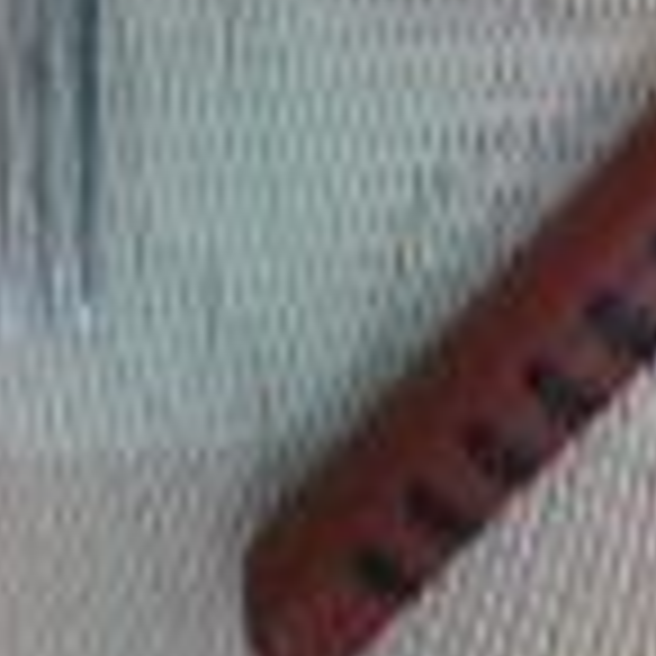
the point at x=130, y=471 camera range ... 19.0 centimeters.
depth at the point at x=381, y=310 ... 18.5 centimeters.
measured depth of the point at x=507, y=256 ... 18.2 centimeters.
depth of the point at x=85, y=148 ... 17.4 centimeters.
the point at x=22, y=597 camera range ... 19.7 centimeters.
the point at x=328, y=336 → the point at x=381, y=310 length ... 1.0 centimeters.
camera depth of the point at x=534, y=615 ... 20.3 centimeters.
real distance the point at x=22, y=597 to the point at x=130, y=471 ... 2.8 centimeters.
